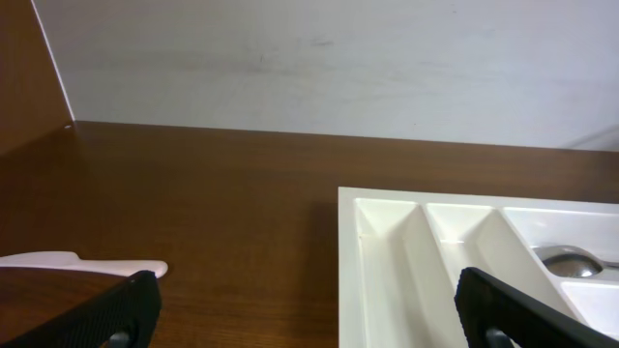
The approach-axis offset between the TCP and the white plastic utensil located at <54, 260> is 177 mm.
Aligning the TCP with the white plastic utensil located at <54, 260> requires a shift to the left.
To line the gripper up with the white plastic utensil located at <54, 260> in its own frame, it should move 264 mm to the left and 148 mm down.
